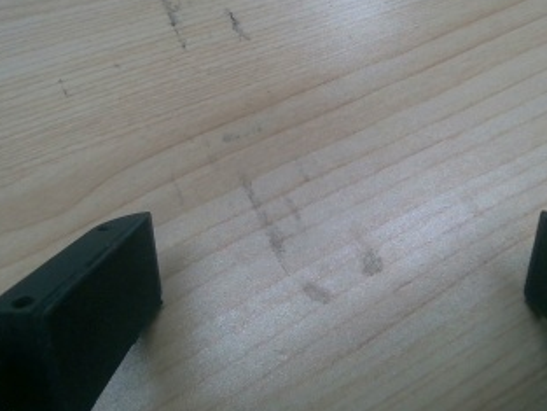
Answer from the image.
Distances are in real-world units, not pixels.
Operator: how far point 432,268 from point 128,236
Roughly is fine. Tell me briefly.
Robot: 78 mm or so.
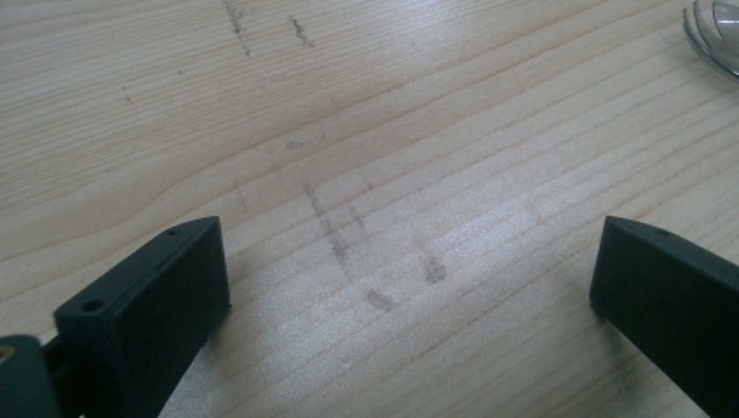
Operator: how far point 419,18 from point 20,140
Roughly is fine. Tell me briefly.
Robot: 145 mm or so.
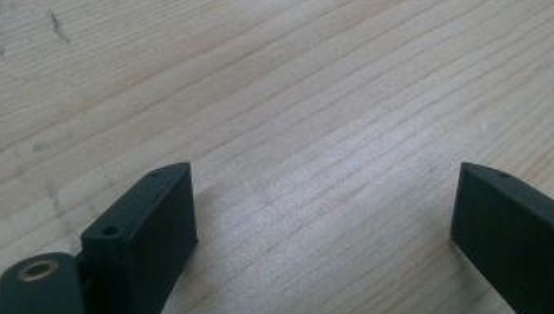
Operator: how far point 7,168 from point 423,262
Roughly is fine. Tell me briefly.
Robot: 137 mm or so.
